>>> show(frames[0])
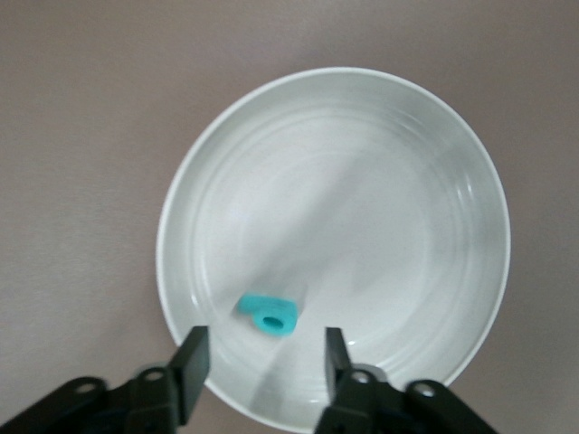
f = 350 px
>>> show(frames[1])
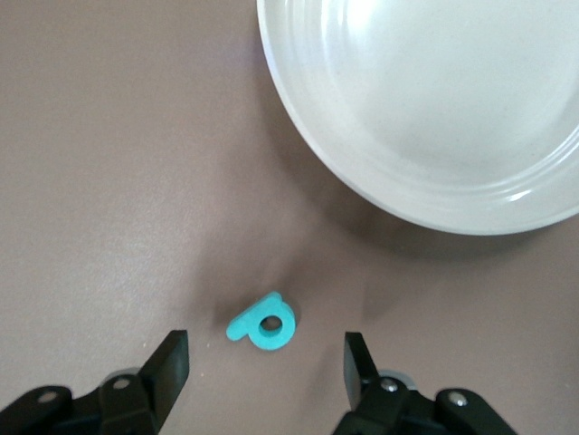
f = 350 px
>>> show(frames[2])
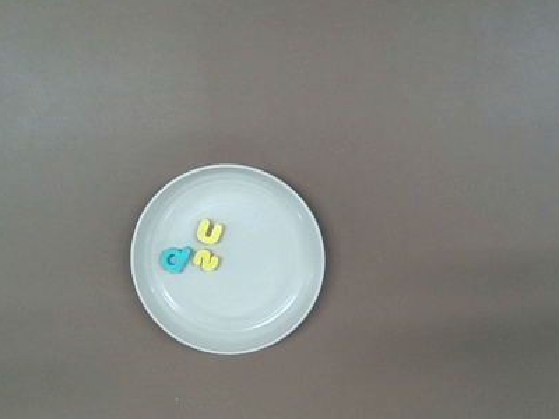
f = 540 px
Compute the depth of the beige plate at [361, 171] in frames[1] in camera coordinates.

roughly 15.7 cm

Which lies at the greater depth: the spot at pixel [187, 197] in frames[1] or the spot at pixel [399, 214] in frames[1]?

the spot at pixel [187, 197] in frames[1]

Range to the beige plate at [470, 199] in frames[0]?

roughly 21.1 cm

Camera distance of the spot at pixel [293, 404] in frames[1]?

roughly 18.5 cm

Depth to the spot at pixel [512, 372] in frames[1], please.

roughly 18.9 cm

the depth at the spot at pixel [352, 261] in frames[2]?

roughly 57.6 cm

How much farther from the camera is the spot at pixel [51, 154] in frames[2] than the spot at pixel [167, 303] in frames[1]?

39.1 cm

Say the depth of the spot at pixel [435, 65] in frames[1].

roughly 16.7 cm

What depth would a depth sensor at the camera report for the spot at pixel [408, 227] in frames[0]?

roughly 21.3 cm

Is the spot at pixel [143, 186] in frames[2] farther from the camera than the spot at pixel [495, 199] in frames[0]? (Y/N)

Y

